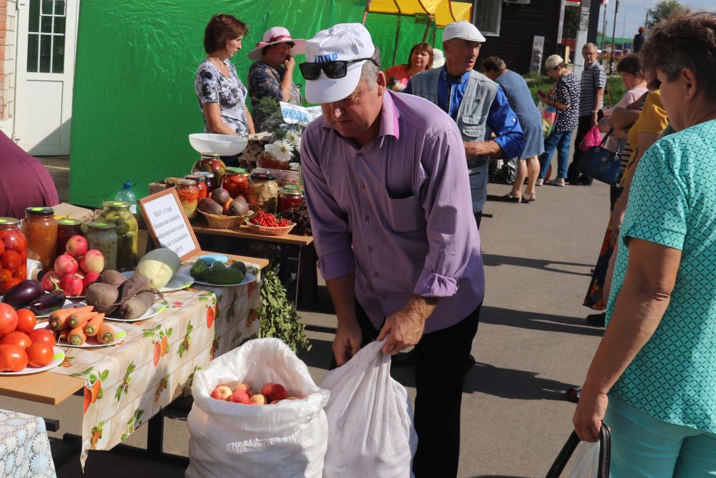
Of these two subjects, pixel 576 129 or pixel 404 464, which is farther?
pixel 576 129

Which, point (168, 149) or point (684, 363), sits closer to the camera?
point (684, 363)

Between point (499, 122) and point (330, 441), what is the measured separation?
3.33m

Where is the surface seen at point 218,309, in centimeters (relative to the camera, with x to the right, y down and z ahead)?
(-57, 29, 386)

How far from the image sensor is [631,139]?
21.9ft

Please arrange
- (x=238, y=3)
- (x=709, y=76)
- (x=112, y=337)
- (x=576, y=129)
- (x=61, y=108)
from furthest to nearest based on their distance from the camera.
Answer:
(x=576, y=129), (x=61, y=108), (x=238, y=3), (x=112, y=337), (x=709, y=76)

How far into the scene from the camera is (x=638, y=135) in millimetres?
6552

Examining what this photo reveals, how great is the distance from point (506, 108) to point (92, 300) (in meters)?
3.66

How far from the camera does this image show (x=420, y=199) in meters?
3.34

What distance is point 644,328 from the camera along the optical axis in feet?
8.04

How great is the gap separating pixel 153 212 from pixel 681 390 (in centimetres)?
234

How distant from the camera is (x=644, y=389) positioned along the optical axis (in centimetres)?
256

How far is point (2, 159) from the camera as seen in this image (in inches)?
160

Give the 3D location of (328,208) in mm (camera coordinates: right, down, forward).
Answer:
(-113, -116, 3584)

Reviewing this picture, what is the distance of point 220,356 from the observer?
139 inches

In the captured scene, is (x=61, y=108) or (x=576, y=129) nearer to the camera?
(x=61, y=108)

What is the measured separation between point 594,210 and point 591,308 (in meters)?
4.70

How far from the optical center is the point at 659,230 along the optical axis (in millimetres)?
2391

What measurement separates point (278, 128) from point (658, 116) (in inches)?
104

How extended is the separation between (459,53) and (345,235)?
2.85 meters

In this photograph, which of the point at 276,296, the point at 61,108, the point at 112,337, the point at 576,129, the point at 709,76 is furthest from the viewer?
the point at 576,129

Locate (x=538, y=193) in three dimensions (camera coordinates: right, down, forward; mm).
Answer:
(2478, -639, 13447)

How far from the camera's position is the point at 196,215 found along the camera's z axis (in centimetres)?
556
